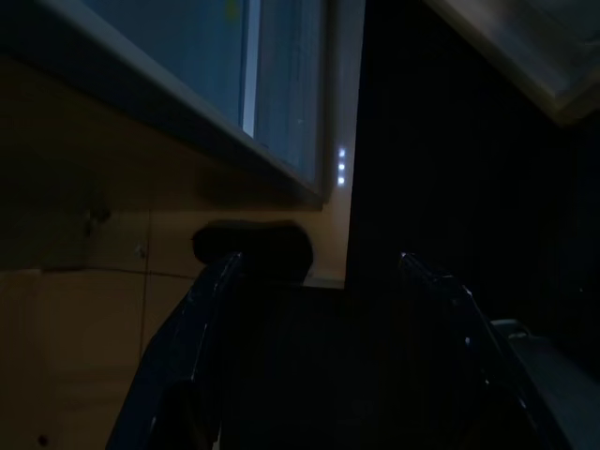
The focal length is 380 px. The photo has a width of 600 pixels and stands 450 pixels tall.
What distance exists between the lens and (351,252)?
638 millimetres

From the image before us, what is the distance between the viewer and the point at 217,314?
0.259ft

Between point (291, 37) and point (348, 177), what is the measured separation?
23.5 centimetres

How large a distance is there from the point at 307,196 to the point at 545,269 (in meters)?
0.38

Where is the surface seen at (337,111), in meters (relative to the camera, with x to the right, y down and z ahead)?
(0.065, -0.200, 0.652)

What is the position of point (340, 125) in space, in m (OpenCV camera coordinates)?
(0.070, -0.175, 0.650)

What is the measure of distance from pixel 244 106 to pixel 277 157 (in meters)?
0.07

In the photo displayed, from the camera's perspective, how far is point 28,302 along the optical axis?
33.00 inches

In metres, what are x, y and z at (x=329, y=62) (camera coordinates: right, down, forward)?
(0.051, -0.286, 0.655)

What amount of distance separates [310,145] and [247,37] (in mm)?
205

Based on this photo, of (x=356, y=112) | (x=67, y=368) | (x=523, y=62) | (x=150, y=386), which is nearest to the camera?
(x=150, y=386)

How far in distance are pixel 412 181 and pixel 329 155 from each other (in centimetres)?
14.6

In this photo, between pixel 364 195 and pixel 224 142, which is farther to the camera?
pixel 364 195

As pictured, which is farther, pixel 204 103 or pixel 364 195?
pixel 364 195

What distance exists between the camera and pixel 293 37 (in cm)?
53.5

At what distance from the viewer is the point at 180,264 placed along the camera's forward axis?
723 millimetres

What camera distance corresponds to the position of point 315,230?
65.4 centimetres

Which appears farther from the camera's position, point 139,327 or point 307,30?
point 139,327

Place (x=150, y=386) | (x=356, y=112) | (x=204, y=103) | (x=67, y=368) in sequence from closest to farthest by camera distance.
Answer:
(x=150, y=386) → (x=204, y=103) → (x=356, y=112) → (x=67, y=368)

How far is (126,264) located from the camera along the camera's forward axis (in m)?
0.76

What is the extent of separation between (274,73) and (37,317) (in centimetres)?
76.3

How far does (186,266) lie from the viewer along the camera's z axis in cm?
71.9

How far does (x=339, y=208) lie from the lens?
2.116 feet
